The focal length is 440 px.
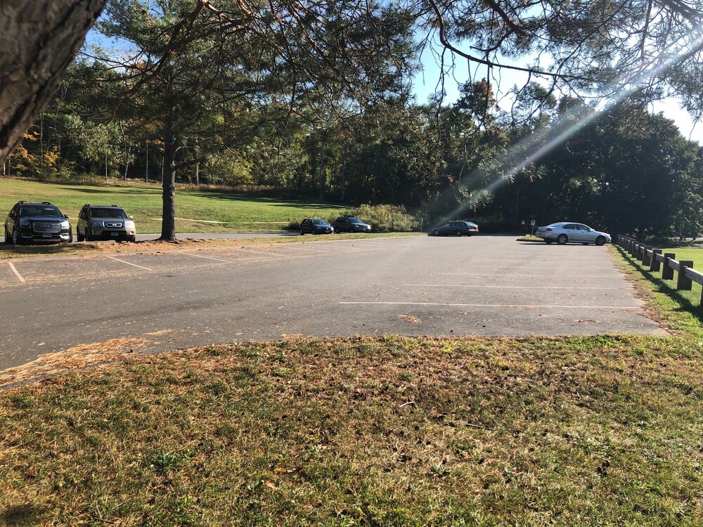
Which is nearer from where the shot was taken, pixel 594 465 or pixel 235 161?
pixel 594 465

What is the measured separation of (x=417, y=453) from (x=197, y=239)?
21277 mm

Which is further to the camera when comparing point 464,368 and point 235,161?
point 235,161

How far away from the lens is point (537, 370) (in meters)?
4.96

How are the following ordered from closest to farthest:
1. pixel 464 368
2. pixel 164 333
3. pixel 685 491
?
pixel 685 491, pixel 464 368, pixel 164 333

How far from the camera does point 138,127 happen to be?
10273 mm

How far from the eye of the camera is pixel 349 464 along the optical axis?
310 centimetres

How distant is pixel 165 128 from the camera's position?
10.3m

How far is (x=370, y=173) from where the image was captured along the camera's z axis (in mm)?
74812

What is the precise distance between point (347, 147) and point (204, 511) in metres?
6.87

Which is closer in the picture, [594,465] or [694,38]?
[594,465]

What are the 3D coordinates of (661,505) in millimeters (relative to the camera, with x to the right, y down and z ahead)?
(1882, 1472, 2693)

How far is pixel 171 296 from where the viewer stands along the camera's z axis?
357 inches

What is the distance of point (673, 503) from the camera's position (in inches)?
107

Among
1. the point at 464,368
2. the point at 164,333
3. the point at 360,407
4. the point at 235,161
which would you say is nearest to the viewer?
the point at 360,407

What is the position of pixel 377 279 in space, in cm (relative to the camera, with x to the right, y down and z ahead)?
(71, 43, 1195)

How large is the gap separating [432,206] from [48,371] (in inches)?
1665

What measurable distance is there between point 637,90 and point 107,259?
14.7 m

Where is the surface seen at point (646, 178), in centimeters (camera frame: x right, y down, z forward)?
(3151, -913, 4734)

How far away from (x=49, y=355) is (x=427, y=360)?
453 centimetres

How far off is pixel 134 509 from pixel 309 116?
6374 mm

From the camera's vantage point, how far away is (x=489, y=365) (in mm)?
5117

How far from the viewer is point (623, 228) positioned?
49.6m
